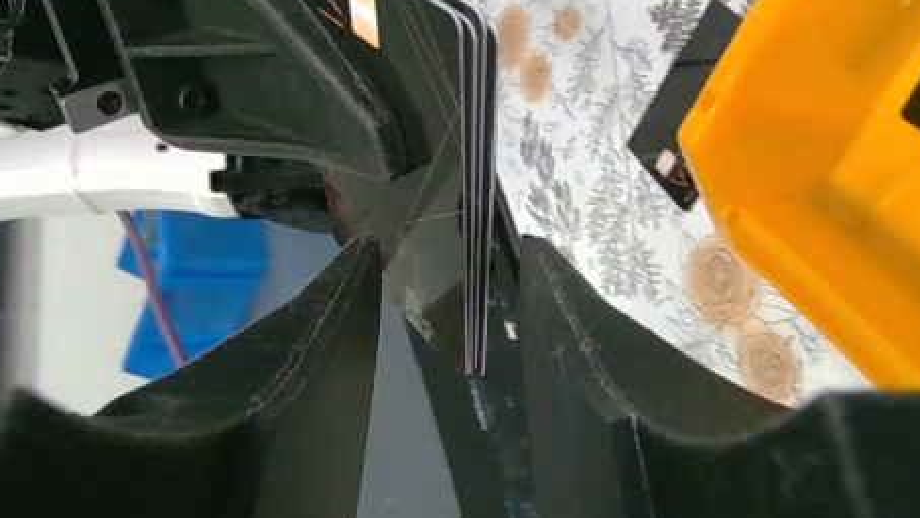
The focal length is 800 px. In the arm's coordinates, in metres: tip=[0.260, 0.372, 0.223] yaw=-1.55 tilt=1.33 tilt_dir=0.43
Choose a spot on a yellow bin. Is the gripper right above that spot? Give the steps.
Yellow bin: pixel (890, 135)
Going straight down, the gripper lands at: (455, 254)
Offset right in the image ≈ -0.025 m (as if seen from straight overhead; perspective puts the point's pixel right of the landing spot)
Offset up in the image ≈ 0.056 m
Image right, in the arm's axes = (cos(yaw), sin(yaw)) = (cos(-1.55), sin(-1.55)) = (0.021, -1.000)
Image up, in the arm's axes = (-sin(yaw), cos(yaw)) = (1.000, 0.021)
Move = offset right * image right + offset up * image up = -0.025 * (0.021, -1.000) + 0.056 * (1.000, 0.021) = (0.055, 0.026) m
Goal = tip + move = (0.260, 0.372) + (0.055, 0.026) = (0.315, 0.398) m
Length of the move = sqrt(0.055^2 + 0.026^2) = 0.061 m
Lined up (within 0.02 m)? 0.061 >= 0.02, so no
